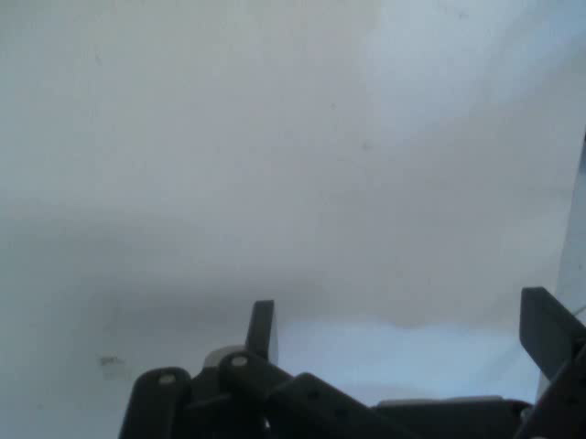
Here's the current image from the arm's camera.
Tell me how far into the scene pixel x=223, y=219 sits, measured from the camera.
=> 254 mm
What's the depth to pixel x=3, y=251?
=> 252 mm
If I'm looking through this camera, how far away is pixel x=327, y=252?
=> 261 mm
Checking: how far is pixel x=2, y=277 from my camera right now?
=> 254 mm
